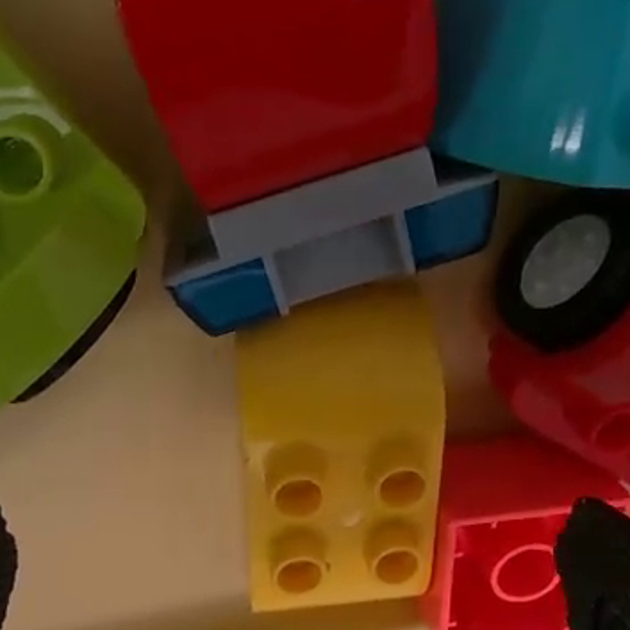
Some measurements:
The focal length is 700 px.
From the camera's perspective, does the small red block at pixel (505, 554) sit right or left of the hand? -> right
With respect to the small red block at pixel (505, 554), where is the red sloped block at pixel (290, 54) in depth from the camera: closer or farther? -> closer
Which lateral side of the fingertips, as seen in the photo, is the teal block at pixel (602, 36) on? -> right
